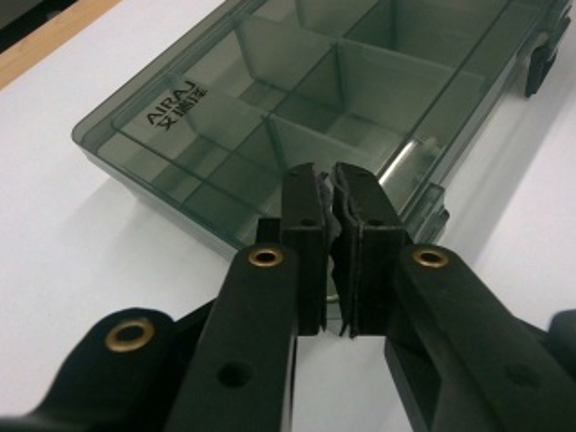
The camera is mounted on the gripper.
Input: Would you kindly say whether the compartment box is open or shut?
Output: It looks shut.
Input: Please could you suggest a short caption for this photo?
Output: Robot gripper over a divided plastic box
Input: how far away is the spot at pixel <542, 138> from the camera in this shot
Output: 17.1 cm
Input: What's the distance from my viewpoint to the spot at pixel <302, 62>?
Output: 19.1 cm
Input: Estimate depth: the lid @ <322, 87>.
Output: 17.3 cm
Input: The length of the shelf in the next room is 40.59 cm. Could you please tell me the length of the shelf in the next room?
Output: 40.59 cm
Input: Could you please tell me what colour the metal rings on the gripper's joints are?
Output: The metal rings on the gripper's joints are gold.
